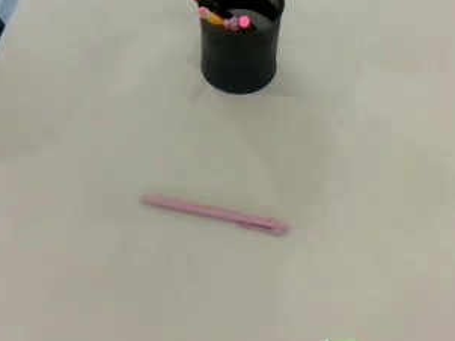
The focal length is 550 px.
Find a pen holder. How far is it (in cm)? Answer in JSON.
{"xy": [238, 65], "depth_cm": 51.7}
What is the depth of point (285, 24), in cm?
59.1
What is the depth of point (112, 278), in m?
0.501
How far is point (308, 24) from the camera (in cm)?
58.9
